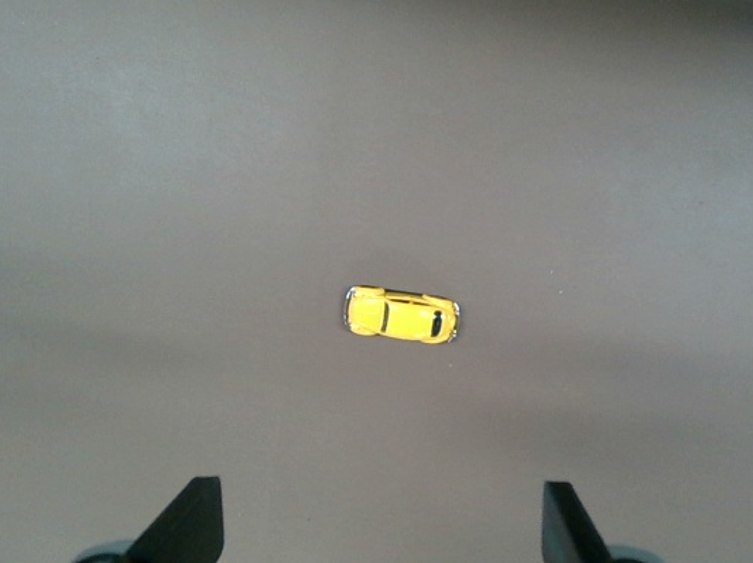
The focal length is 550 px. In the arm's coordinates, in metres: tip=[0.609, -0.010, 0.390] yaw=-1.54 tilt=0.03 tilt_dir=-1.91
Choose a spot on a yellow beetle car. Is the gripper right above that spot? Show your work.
Yellow beetle car: pixel (396, 313)
Where the gripper would land: (398, 310)
Gap right in the image ~ -0.002 m
Gap up in the image ~ -0.003 m
Image right, in the arm's axes = (cos(yaw), sin(yaw)) = (cos(-1.54), sin(-1.54)) = (0.031, -1.000)
Image up, in the arm's axes = (-sin(yaw), cos(yaw)) = (1.000, 0.031)
Move = gap right * image right + gap up * image up = -0.002 * (0.031, -1.000) + (-0.003) * (1.000, 0.031) = (-0.003, 0.002) m
Goal = tip + move = (0.609, -0.010) + (-0.003, 0.002) = (0.606, -0.008) m
Length of the move = sqrt((-0.003)**2 + 0.002**2) = 0.004 m
Lined up (within 0.02 m)? 0.004 < 0.02, so yes
